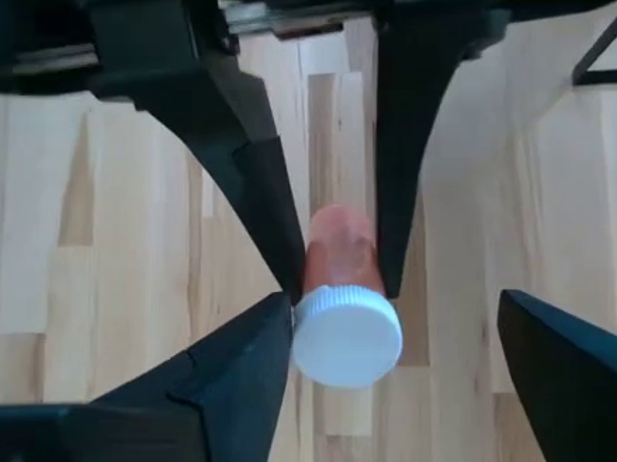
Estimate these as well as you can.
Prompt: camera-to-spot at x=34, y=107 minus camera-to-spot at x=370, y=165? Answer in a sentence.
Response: The front-to-back separation from the spot at x=370, y=165 back to the spot at x=34, y=107 is 3 inches.

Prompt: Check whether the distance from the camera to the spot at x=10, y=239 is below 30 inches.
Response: Yes

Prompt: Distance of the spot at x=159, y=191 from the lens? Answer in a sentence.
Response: In this image, the depth of the spot at x=159, y=191 is roughly 15 inches.

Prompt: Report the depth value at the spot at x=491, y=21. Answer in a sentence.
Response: The range from the camera to the spot at x=491, y=21 is 4 inches.

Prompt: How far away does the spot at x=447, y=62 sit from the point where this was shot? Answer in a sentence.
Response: Relative to the camera, the spot at x=447, y=62 sits at a depth of 4 inches.

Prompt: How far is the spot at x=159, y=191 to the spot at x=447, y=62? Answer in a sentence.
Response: Between the spot at x=159, y=191 and the spot at x=447, y=62, the distance is 13 inches.

